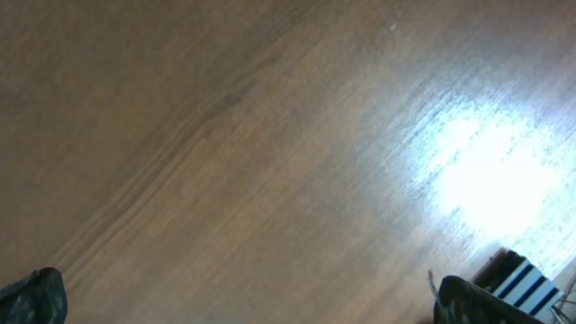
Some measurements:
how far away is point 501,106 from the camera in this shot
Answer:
40.8cm.
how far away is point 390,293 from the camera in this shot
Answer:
42.0cm.
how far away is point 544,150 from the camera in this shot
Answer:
42.3cm.
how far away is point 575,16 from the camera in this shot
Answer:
40.6cm.
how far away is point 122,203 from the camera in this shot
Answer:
36.0cm.
